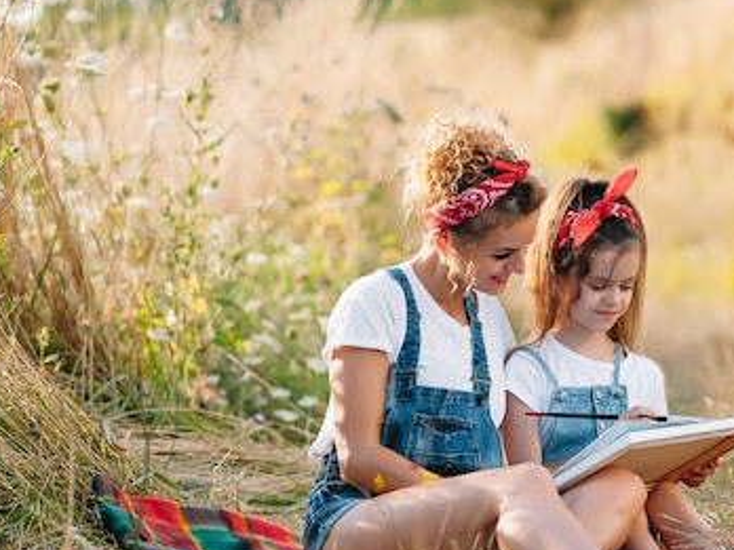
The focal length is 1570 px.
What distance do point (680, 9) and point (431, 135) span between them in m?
15.2

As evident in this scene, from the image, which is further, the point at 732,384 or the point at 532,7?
the point at 532,7

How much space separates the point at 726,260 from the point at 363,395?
28.4 feet

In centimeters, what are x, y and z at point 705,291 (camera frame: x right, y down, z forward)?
(237, 12, 1102)

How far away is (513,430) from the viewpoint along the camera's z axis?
364 centimetres

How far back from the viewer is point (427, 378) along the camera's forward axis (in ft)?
11.1

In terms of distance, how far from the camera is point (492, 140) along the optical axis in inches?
136

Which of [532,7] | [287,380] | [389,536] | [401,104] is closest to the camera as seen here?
[389,536]

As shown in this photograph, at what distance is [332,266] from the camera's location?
6.46 metres

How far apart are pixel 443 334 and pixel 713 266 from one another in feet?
27.8

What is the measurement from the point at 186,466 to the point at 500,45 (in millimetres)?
17011

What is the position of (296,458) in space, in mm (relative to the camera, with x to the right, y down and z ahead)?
(-216, 561, 4793)

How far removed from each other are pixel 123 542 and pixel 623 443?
44.9 inches

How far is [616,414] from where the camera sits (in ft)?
12.2

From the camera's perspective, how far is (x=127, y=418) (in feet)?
14.9

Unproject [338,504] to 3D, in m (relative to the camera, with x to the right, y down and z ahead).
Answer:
(-0.06, 0.49, 3.33)

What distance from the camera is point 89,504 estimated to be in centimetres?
378

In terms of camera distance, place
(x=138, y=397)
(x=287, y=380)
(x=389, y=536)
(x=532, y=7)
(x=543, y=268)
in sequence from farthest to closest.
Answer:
(x=532, y=7)
(x=287, y=380)
(x=138, y=397)
(x=543, y=268)
(x=389, y=536)

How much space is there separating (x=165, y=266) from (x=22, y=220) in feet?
2.08

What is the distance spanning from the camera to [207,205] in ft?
20.9

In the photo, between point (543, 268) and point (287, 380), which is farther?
point (287, 380)

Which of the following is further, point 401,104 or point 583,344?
point 401,104

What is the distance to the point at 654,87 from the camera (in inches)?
660
